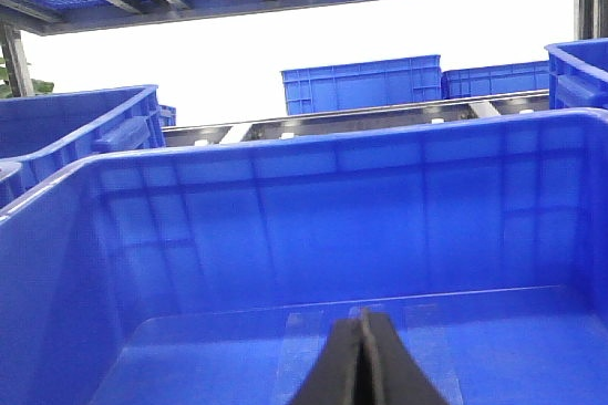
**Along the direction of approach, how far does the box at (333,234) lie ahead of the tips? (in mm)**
336 millimetres

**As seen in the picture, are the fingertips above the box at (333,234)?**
no

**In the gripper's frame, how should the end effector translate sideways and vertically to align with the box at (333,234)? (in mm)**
left: 20 millimetres, down: 115 millimetres

